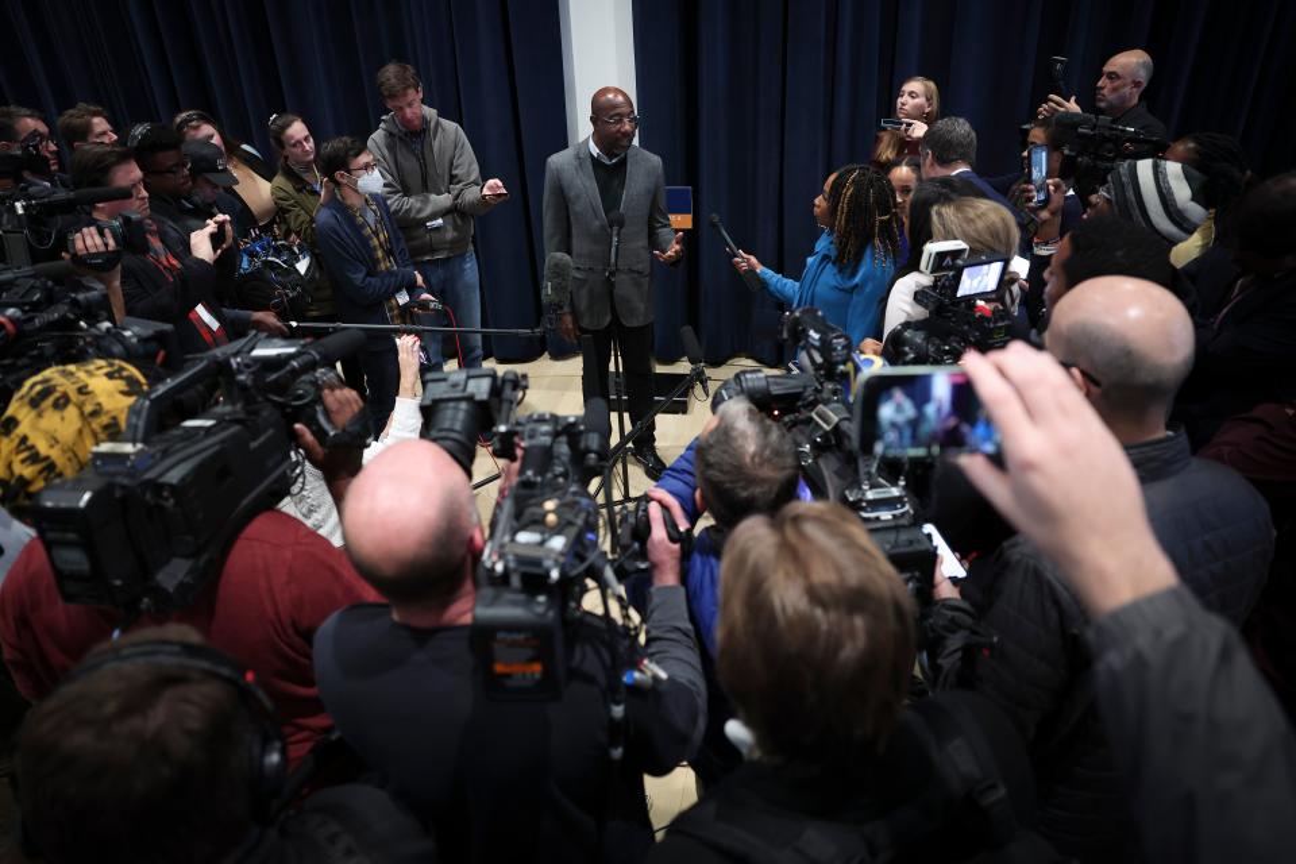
How far does the camera sit from the dark trousers near (629,369) in centimeters? Return JSON.
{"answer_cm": 404}
Planning a pinch grasp: is the dark trousers near (629,369) narrower than the 20 cm finger gap? Return JSON.
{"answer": false}
